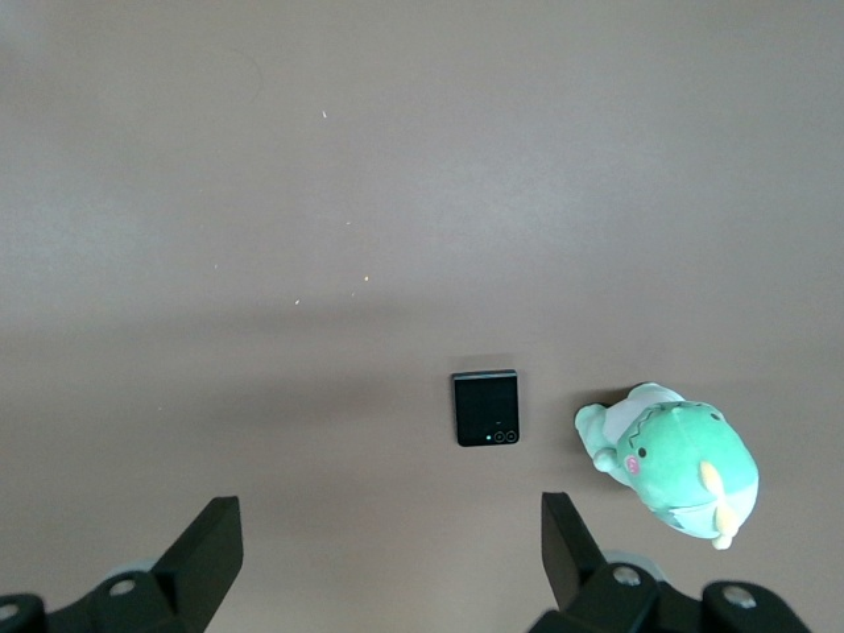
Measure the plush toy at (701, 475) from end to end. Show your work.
Physical size: about 14.9 cm
Endpoints: (615, 405), (749, 514)
Apparent size = sqrt((749 - 615)^2 + (514 - 405)^2) = 173 px
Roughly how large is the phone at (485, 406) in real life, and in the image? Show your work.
Physical size: about 8.4 cm
Endpoints: (484, 372), (488, 444)
Apparent size = sqrt((488 - 484)^2 + (444 - 372)^2) = 72 px
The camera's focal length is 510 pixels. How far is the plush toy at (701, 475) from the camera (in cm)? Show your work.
Depth = focal length * physical size / apparent size = 510 * 14.9 / 173 = 43.9 cm
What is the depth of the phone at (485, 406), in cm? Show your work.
Depth = focal length * physical size / apparent size = 510 * 8.4 / 72 = 59.5 cm
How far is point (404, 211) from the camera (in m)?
0.55
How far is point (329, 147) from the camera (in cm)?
54.3
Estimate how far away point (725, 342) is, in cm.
56.3
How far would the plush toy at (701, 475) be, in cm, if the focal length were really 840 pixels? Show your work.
Depth = focal length * physical size / apparent size = 840 * 14.9 / 173 = 72.3 cm
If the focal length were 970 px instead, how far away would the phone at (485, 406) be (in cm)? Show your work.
Depth = focal length * physical size / apparent size = 970 * 8.4 / 72 = 113.2 cm
